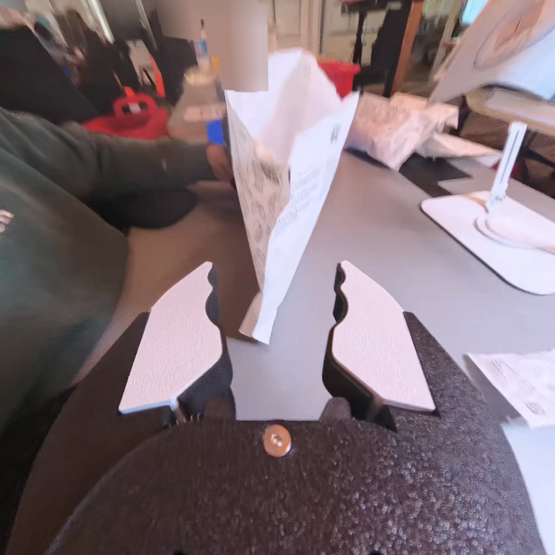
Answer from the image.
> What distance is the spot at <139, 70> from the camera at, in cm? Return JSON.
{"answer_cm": 381.1}
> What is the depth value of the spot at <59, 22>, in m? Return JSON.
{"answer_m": 2.742}
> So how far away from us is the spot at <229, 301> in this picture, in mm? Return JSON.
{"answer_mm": 294}
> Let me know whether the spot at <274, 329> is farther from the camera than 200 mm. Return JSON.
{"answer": true}
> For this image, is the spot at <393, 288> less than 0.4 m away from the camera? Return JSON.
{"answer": true}
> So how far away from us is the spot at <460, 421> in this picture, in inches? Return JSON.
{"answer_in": 2.2}
